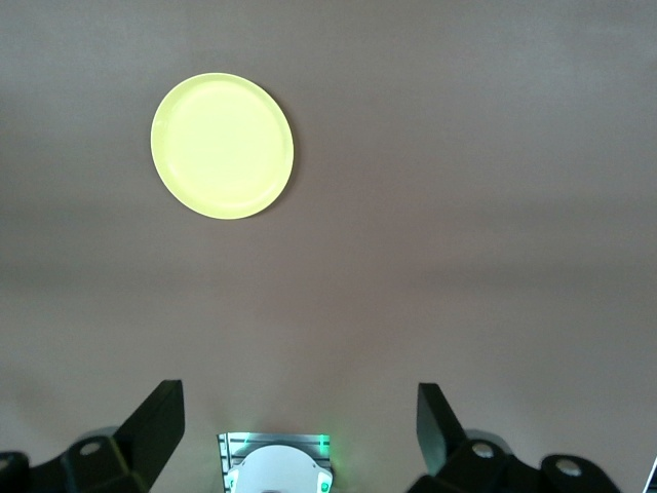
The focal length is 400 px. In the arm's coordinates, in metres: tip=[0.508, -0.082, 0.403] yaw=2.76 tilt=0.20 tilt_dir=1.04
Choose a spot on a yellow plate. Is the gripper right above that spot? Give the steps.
Yellow plate: pixel (222, 148)
Going straight down, the gripper lands at: (328, 201)
Offset right in the picture ~ -0.140 m
Offset up in the picture ~ 0.073 m
Picture right, in the arm's axes = (cos(yaw), sin(yaw)) = (cos(2.76), sin(2.76)) = (-0.928, 0.372)
Picture up, in the arm's axes = (-sin(yaw), cos(yaw)) = (-0.372, -0.928)
Move = offset right * picture right + offset up * picture up = -0.140 * (-0.928, 0.372) + 0.073 * (-0.372, -0.928) = (0.103, -0.120) m
Target = tip + move = (0.508, -0.082) + (0.103, -0.120) = (0.611, -0.202) m
Distance to move = sqrt(0.103**2 + (-0.120)**2) = 0.158 m
Lined up (within 0.02 m)? 0.158 >= 0.02, so no
